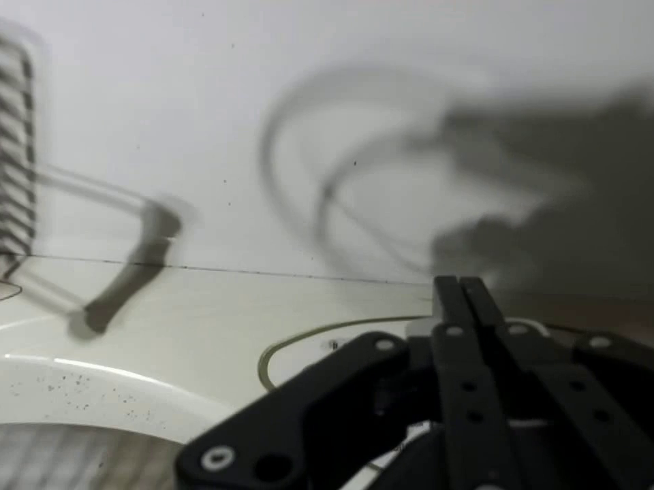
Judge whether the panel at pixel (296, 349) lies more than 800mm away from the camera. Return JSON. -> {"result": false}
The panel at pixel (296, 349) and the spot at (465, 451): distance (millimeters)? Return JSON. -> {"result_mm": 315}
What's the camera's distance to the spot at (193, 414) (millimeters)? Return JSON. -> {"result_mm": 380}
